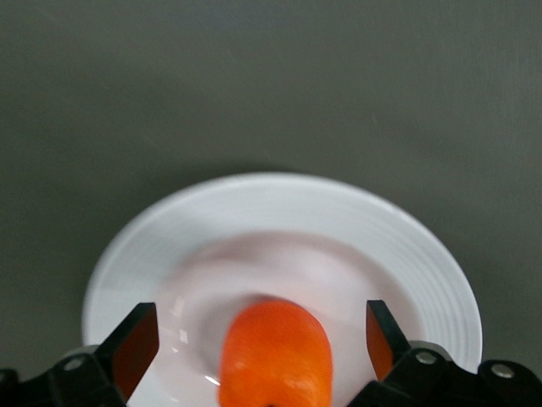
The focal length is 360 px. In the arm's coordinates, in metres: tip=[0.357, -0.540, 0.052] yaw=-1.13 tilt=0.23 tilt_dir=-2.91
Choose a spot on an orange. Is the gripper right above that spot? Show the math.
Orange: pixel (275, 352)
Where the gripper would land: (271, 276)
Offset right in the image: about 0.004 m
Offset up in the image: about -0.014 m
Image right, in the arm's axes = (cos(yaw), sin(yaw)) = (cos(-1.13), sin(-1.13)) = (0.427, -0.904)
Image up, in the arm's axes = (-sin(yaw), cos(yaw)) = (0.904, 0.427)
Move = offset right * image right + offset up * image up = 0.004 * (0.427, -0.904) + (-0.014) * (0.904, 0.427) = (-0.011, -0.010) m
Target = tip + move = (0.357, -0.540) + (-0.011, -0.010) = (0.346, -0.550) m
Length of the move = sqrt((-0.011)^2 + (-0.010)^2) = 0.015 m
Lined up (within 0.02 m)? 0.015 < 0.02, so yes
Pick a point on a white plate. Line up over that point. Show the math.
White plate: pixel (292, 213)
Where the gripper would land: (271, 276)
Offset right in the image: about 0.013 m
Offset up in the image: about 0.044 m
Image right, in the arm's axes = (cos(yaw), sin(yaw)) = (cos(-1.13), sin(-1.13)) = (0.427, -0.904)
Image up, in the arm's axes = (-sin(yaw), cos(yaw)) = (0.904, 0.427)
Move = offset right * image right + offset up * image up = 0.013 * (0.427, -0.904) + 0.044 * (0.904, 0.427) = (0.045, 0.007) m
Target = tip + move = (0.357, -0.540) + (0.045, 0.007) = (0.402, -0.533) m
Length of the move = sqrt(0.045^2 + 0.007^2) = 0.046 m
Already lined up (within 0.02 m)? 0.046 >= 0.02, so no
